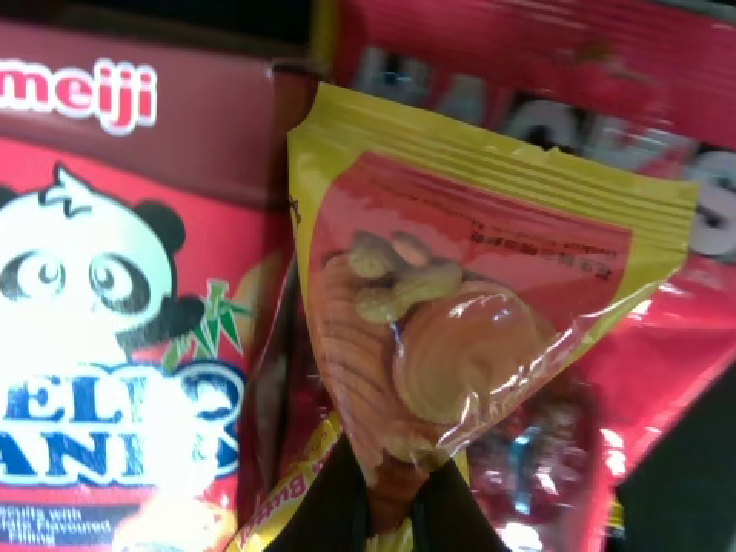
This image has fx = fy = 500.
Input: Given 10 cm, is the point at x=286, y=157 nearer the camera than that?
Output: yes
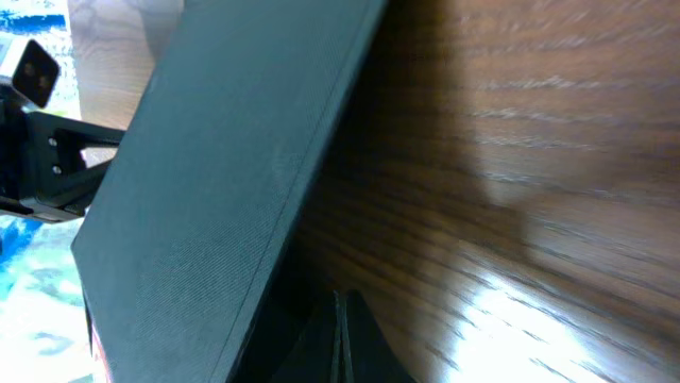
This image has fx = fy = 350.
Input: Given 20 cm, is the point at x=389, y=290 nearer the camera than that?
Output: yes
